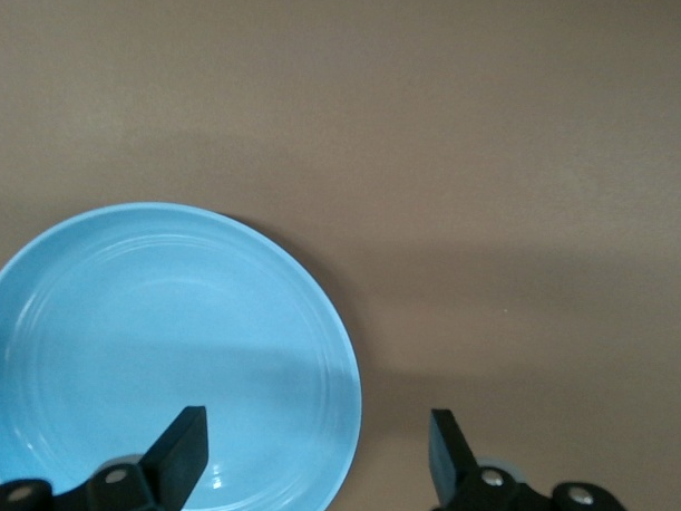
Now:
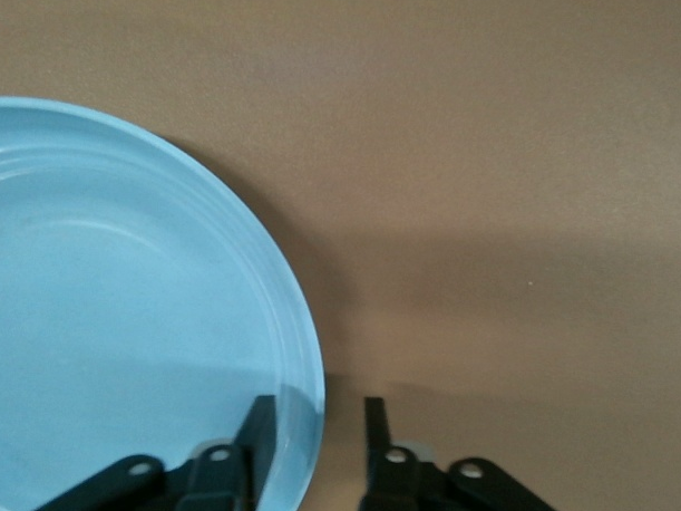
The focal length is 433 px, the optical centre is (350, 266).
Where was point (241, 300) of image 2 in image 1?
[292, 332]
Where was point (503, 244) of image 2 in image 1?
[481, 281]
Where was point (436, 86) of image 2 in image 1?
[426, 171]
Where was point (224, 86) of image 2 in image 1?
[274, 179]
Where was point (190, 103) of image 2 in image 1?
[250, 192]
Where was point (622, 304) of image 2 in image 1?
[572, 319]
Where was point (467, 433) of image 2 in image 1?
[464, 422]
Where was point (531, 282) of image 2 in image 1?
[503, 307]
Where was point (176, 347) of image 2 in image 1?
[245, 368]
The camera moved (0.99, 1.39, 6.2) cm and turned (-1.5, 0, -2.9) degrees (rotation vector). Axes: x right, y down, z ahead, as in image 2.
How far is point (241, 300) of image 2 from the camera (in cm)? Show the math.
In image 1: (292, 332)
Lens distortion: small
With the camera's turn undone = (292, 332) rotated by (1.5, 0, 2.9) degrees = (289, 317)
Disparity in x = 289 - 241 = 48 px
Pixels from centre = 289 - 350 = -61 px
Depth = (focal length · move right - pixels from centre · move ahead) / disparity = (433 · 0.99 - (-61) · 6.2) / 48 = (428.67 - (-378.2)) / 48 = 806.87 / 48 = 16.8 cm
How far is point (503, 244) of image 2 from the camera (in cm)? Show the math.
In image 1: (481, 281)
Lens distortion: small
With the camera's turn undone = (481, 281) rotated by (1.5, 0, 2.9) degrees = (480, 276)
Disparity in y = 276 - 244 = 32 px
Pixels from centre = 276 - 266 = 10 px
Depth = (focal length · move down - pixels from centre · move ahead) / disparity = (433 · 1.39 - 10 · 6.2) / 32 = (601.87 - 62) / 32 = 539.87 / 32 = 16.9 cm
